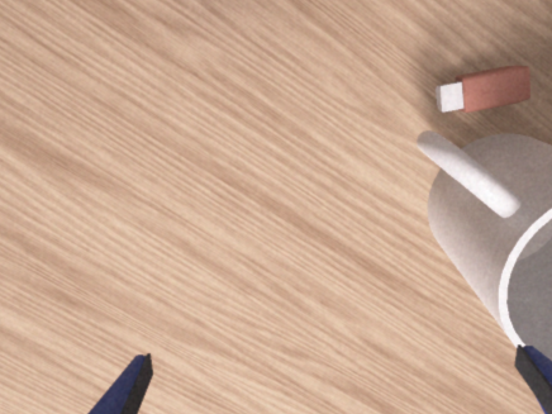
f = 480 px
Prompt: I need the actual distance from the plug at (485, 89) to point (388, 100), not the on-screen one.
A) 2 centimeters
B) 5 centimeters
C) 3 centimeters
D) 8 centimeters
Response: B) 5 centimeters

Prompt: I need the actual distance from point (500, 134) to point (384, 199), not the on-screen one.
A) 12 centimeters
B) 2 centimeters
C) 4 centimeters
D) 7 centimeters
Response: D) 7 centimeters

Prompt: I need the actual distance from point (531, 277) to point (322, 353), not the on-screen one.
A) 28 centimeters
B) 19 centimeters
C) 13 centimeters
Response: C) 13 centimeters

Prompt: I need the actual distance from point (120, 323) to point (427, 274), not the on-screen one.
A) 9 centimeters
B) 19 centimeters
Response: B) 19 centimeters

